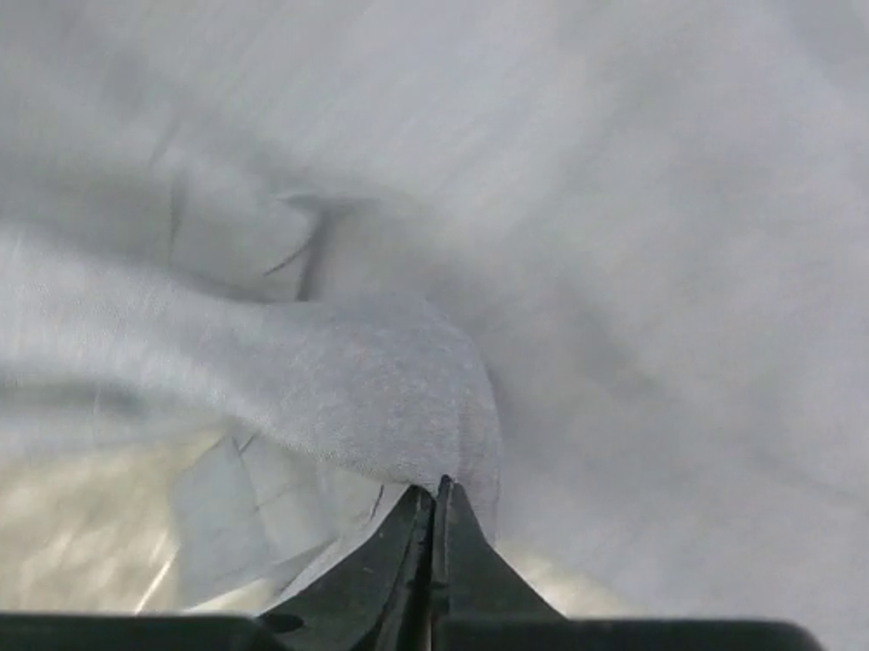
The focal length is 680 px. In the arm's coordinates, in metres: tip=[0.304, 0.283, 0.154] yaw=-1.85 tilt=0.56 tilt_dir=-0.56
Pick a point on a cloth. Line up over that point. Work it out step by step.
Cloth: pixel (701, 224)
Where the gripper would land: (394, 345)
Error right in the image ≈ 0.131 m
Error up in the image ≈ 0.046 m
Image right, in the arm's axes = (cos(yaw), sin(yaw)) = (cos(-1.85), sin(-1.85)) = (-0.276, -0.961)
Image up, in the arm's axes = (-sin(yaw), cos(yaw)) = (0.961, -0.276)
Move = error right * image right + error up * image up = 0.131 * (-0.276, -0.961) + 0.046 * (0.961, -0.276) = (0.008, -0.139) m
Target = tip + move = (0.304, 0.283) + (0.008, -0.139) = (0.312, 0.144) m
Length of the move = sqrt(0.008^2 + (-0.139)^2) = 0.139 m
Already lined up (within 0.02 m)? 0.139 >= 0.02, so no
